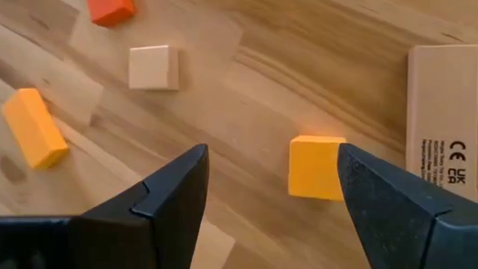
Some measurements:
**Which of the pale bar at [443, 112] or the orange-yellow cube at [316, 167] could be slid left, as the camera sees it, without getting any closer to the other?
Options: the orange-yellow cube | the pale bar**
the orange-yellow cube

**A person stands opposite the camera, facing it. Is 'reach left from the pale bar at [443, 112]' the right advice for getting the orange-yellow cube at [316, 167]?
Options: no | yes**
no

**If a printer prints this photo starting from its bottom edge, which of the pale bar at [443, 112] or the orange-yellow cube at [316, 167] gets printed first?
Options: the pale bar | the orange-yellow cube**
the orange-yellow cube

